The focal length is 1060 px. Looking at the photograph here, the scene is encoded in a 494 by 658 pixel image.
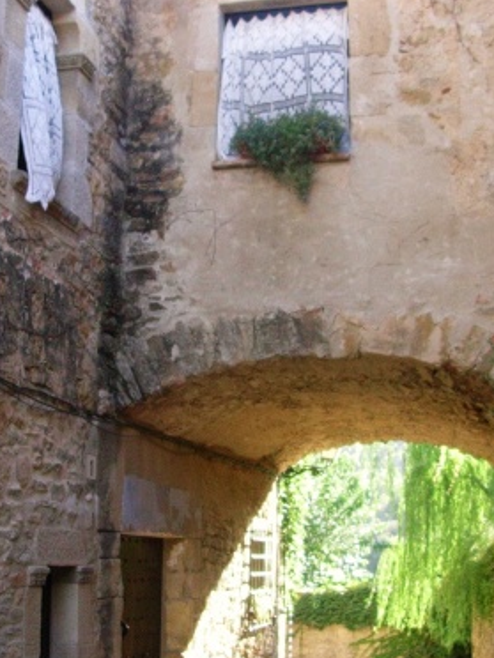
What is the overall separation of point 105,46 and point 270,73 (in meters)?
0.97

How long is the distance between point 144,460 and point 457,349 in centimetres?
196

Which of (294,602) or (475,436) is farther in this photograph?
(294,602)

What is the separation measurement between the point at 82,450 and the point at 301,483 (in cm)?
780

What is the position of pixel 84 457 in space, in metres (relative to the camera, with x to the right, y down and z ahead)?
(-0.85, 0.67, 5.49)

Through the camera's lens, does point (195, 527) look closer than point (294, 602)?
Yes

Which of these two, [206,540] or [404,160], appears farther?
[206,540]

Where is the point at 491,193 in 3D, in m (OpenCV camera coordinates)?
(1.28, -0.71, 5.69)

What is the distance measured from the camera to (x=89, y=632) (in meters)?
5.44

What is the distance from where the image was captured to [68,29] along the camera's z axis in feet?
18.7

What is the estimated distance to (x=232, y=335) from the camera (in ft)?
18.9

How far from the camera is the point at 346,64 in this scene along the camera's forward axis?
618 centimetres

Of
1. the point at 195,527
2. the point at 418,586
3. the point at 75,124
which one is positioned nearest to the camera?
the point at 75,124

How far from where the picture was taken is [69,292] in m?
5.40

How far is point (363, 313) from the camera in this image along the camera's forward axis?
564 cm

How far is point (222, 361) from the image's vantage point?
18.8ft

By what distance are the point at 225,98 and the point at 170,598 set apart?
317cm

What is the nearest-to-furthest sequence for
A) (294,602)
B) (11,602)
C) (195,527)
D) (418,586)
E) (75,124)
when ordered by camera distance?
(11,602), (75,124), (195,527), (418,586), (294,602)

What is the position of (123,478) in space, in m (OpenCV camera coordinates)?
(-0.70, 0.84, 5.92)

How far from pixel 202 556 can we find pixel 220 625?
0.67 m

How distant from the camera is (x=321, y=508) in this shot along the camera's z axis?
23485mm

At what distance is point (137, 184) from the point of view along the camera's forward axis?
6.19 metres

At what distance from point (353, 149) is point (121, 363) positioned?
1.74m
